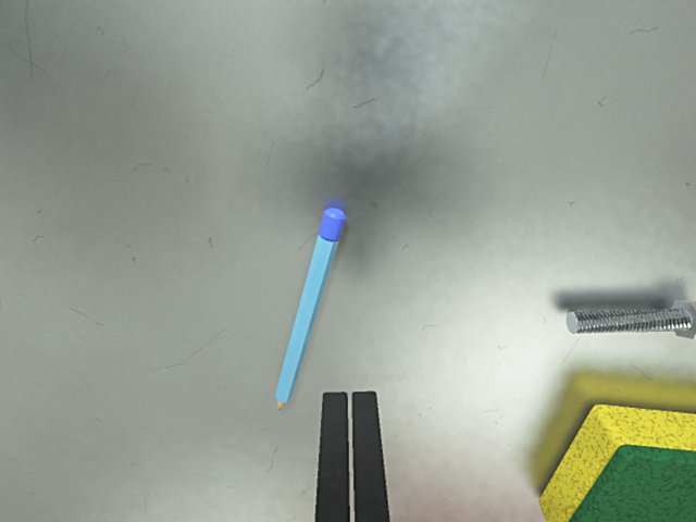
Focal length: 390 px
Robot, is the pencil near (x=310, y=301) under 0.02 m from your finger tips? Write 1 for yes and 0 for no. 0
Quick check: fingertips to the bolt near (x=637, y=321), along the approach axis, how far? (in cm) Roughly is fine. Around 3 cm to go.
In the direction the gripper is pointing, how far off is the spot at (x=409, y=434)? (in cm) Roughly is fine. Around 5 cm forward.
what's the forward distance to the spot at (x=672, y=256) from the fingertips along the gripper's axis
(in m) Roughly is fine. 0.04 m more.
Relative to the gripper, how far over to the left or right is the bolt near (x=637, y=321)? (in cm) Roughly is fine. My estimate is 10 cm to the right.
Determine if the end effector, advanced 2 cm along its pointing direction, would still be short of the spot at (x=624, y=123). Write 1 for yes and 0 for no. 1
